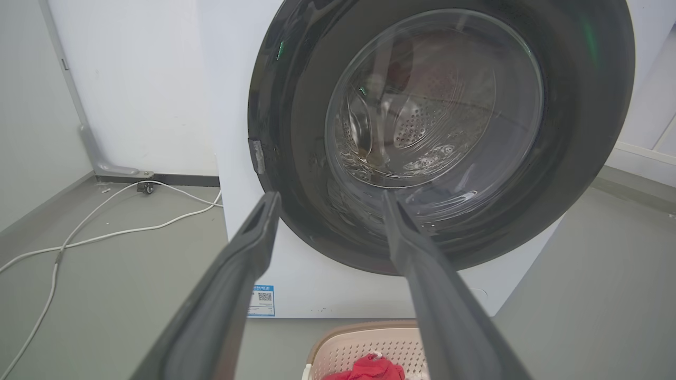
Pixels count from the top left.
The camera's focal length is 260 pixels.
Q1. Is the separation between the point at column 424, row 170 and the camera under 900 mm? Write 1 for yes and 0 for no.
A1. 1

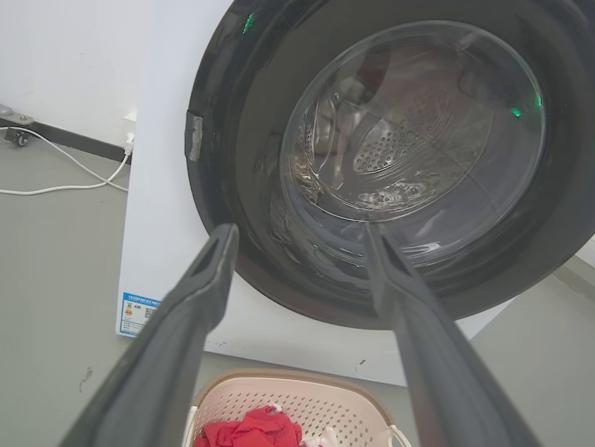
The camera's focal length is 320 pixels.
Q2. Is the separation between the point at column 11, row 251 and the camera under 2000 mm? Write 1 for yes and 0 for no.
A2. 1

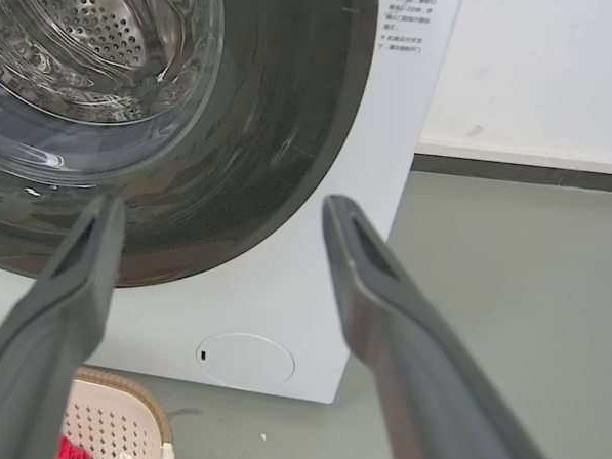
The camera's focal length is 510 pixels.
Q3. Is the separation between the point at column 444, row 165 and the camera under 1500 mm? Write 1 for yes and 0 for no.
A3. 1

